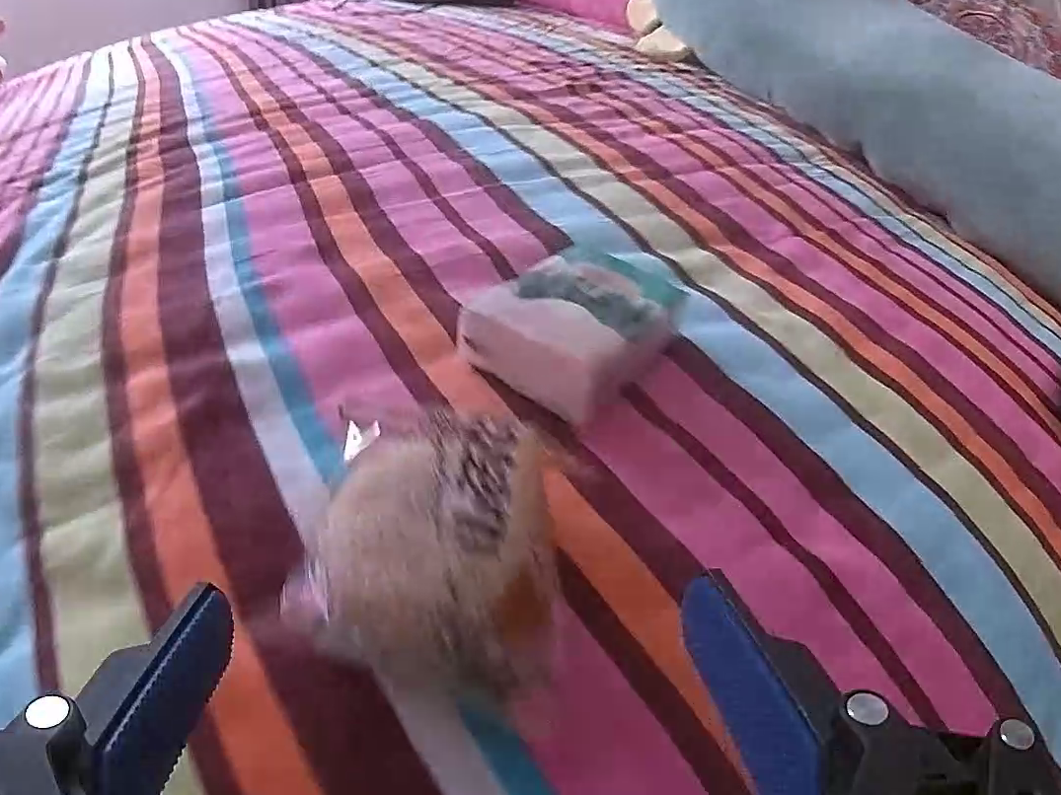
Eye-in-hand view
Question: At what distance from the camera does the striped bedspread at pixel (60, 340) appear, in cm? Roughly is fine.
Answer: The striped bedspread at pixel (60, 340) sits about 21 cm away.

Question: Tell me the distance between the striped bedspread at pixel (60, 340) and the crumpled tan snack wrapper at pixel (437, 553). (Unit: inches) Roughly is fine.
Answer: That's roughly 8 in.

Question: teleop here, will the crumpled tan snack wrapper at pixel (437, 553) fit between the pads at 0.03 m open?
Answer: no

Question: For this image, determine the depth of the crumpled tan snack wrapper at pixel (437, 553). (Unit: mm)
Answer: 132 mm from the camera.

